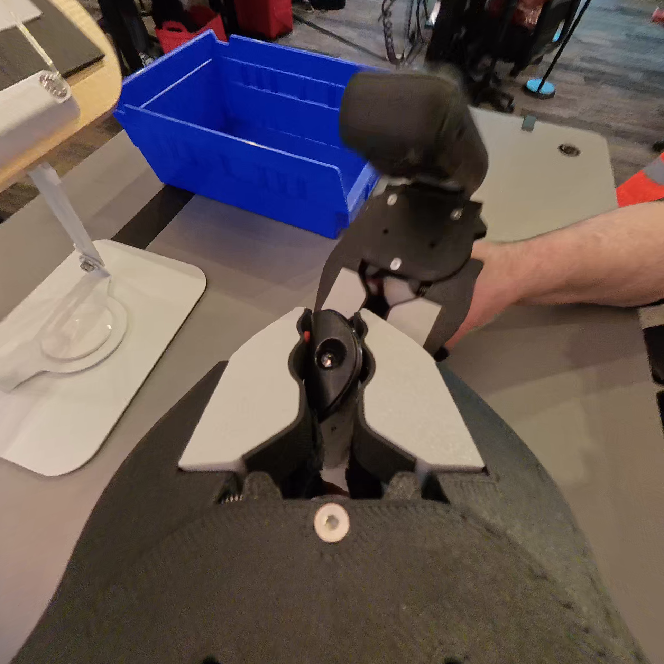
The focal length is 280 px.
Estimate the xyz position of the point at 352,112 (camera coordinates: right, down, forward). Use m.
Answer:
(0.007, -0.079, 0.100)

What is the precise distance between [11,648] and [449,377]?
1.075 ft

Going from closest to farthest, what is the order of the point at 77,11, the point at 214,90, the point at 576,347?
the point at 77,11, the point at 576,347, the point at 214,90

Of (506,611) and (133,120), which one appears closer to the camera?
(506,611)

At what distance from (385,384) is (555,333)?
1.020ft

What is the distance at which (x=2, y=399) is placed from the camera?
9.80 inches

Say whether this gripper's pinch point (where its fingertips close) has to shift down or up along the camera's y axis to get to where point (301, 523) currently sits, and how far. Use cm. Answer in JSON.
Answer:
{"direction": "down", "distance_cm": 4.4}

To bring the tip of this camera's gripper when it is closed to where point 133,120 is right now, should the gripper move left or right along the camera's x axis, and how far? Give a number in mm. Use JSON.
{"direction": "left", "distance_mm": 217}

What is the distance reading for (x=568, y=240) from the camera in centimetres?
22.7

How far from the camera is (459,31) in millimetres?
1380

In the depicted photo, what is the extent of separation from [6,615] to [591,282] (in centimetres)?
51.2

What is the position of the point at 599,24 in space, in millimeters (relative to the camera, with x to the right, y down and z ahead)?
(2644, -3034, 2750)

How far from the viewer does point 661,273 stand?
253 millimetres

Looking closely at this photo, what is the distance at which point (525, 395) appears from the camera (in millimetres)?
268

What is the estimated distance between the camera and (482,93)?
184.2 centimetres

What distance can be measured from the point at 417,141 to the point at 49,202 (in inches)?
11.59

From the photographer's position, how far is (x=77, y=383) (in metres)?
0.258

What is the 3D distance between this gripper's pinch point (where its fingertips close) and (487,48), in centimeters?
222.3

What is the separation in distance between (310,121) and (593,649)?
0.532 meters

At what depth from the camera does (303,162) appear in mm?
266

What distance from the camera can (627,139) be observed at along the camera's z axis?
1878 millimetres

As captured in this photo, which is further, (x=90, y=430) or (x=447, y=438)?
(x=90, y=430)

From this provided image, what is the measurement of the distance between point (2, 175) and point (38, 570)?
0.265 m

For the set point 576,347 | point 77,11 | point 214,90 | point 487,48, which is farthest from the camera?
point 487,48

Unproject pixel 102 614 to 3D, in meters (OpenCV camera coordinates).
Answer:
(-0.032, 0.040, 0.040)

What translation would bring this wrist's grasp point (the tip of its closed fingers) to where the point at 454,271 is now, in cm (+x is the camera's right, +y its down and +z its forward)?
(6.7, -2.3, 1.2)

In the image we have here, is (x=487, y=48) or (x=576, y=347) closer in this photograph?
(x=576, y=347)
